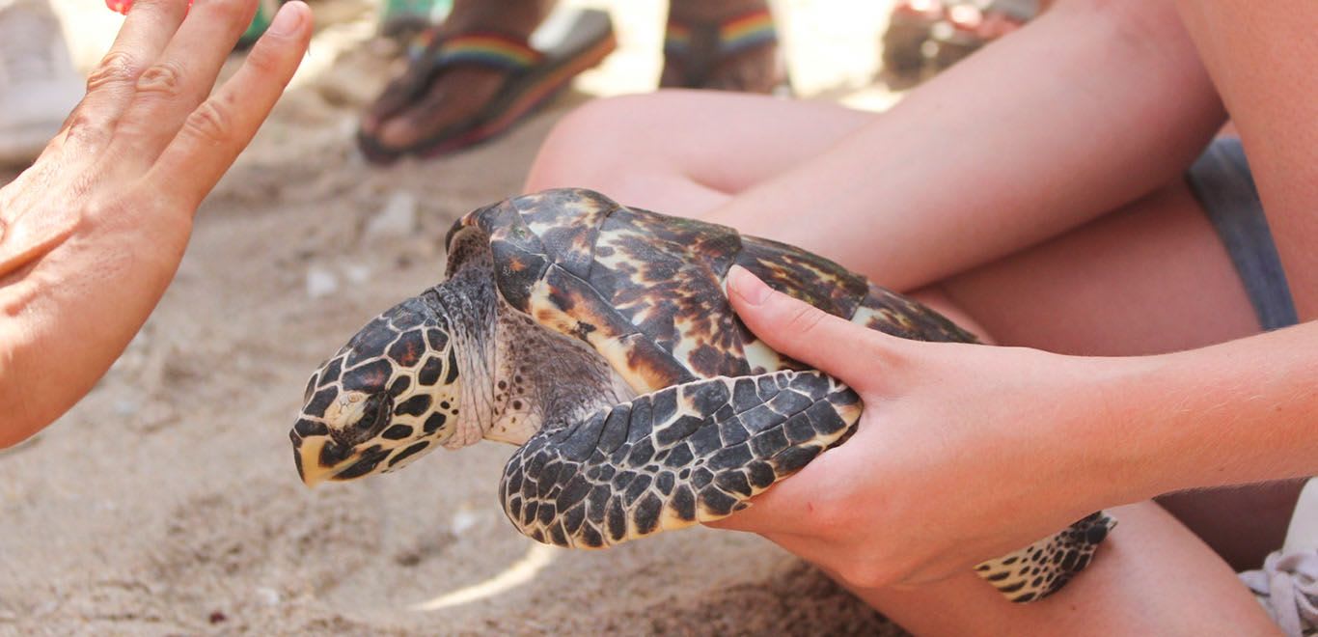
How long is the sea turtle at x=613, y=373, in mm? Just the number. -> 318
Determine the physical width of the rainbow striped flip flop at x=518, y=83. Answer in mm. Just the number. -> 82
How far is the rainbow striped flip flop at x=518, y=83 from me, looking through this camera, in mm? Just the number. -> 1599
